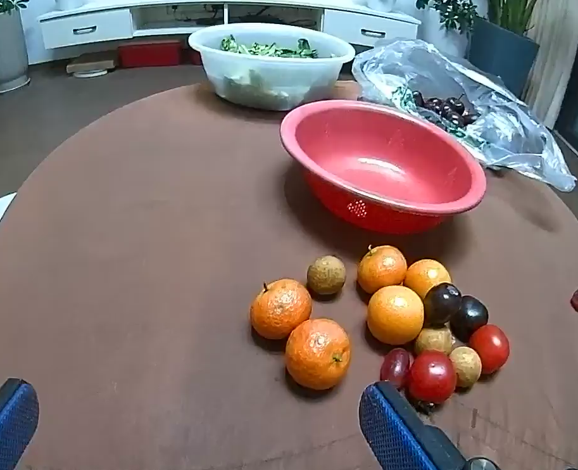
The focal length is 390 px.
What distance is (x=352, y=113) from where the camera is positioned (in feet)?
1.37

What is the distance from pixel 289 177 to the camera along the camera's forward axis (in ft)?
1.28

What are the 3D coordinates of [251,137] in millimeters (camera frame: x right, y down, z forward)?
(-41, -114, 448)

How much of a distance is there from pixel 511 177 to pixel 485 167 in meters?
0.04

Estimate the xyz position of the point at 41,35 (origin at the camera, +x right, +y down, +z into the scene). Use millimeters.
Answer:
(-1369, -1254, 1762)

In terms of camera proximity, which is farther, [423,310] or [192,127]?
[192,127]

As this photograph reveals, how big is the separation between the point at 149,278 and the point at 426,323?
197 mm

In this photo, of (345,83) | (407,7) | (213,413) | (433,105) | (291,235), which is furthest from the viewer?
(407,7)

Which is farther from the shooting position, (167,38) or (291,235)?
(167,38)

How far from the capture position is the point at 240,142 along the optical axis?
0.43m

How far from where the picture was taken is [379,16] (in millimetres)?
1823

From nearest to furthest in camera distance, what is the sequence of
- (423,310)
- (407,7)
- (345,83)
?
(423,310)
(345,83)
(407,7)

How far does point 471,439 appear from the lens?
204 millimetres

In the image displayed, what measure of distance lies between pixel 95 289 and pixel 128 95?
1.74 m

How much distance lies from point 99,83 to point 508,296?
83.66 inches

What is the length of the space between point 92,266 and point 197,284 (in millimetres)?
85

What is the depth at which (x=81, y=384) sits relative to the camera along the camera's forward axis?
0.20 m

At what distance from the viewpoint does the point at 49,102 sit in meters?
1.65

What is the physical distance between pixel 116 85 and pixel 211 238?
6.167 ft

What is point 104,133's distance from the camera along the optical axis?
429 millimetres

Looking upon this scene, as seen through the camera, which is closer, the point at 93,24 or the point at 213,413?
the point at 213,413

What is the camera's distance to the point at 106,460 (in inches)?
6.52

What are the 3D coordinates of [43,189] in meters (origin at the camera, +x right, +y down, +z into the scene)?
(-0.242, -0.052, 0.335)
